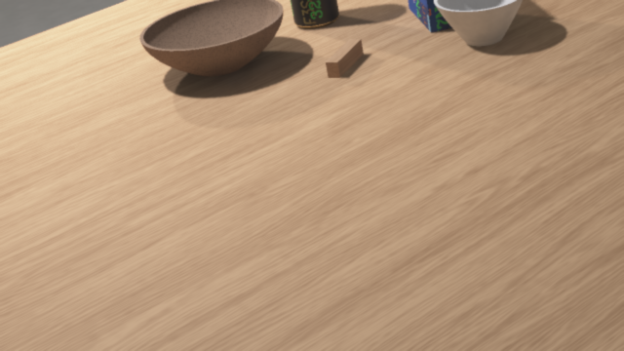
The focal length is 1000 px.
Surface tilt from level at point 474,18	64°
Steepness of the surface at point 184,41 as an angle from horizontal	41°
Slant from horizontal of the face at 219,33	40°
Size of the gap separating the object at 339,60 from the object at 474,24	8.5 centimeters
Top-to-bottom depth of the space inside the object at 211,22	4.3 centimeters
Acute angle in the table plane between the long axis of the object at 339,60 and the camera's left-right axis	64°
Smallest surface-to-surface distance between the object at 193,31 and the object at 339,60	7.0 centimeters
